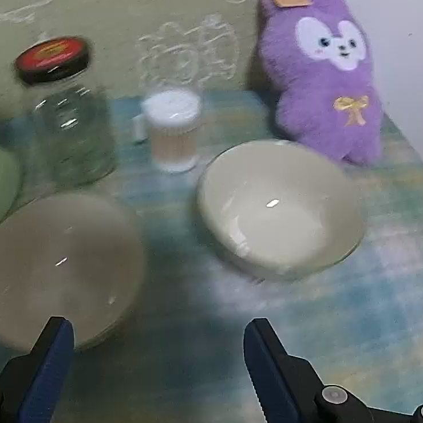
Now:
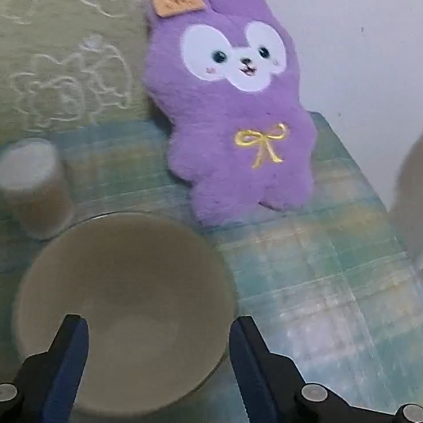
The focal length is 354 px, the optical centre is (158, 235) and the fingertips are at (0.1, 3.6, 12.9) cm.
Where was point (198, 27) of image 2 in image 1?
[307, 18]
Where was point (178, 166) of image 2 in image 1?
[290, 121]
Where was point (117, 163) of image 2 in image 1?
[227, 121]
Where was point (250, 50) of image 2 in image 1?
[344, 40]
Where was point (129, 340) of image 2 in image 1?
[277, 240]
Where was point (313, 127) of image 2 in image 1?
[380, 104]
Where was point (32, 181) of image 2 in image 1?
[184, 116]
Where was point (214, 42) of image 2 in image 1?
[320, 31]
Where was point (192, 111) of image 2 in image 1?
[303, 80]
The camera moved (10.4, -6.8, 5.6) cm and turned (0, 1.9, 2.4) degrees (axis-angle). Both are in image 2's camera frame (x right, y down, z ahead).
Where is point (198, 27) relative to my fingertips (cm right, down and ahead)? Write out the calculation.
Match in image 1: (307, 18)
Lens distortion: too large to triangulate
Depth by eye ~ 24.0 cm
Right of the camera ~ 3.1 cm
Down from the camera ~ -16.3 cm
From the fingertips = (right, down, depth) - fingertips = (3.1, -16.3, 24.0) - (0.1, 3.6, 12.9) = (3.0, -19.9, 11.1) cm
If I closed now, would that point be between the fingertips? no
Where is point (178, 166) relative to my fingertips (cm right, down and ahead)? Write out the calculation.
Match in image 1: (290, 121)
Lens distortion: too large to triangulate
Depth by eye ~ 29.0 cm
Right of the camera = (x - centre x) * depth / focal length = (178 - 158) * 29.0 / 354 = 1.6 cm
Down from the camera = (y - centre y) * depth / focal length = (166 - 235) * 29.0 / 354 = -5.7 cm
From the fingertips = (right, down, depth) - fingertips = (1.6, -5.7, 29.0) - (0.1, 3.6, 12.9) = (1.5, -9.3, 16.1) cm
If I closed now, would that point be between the fingertips? no
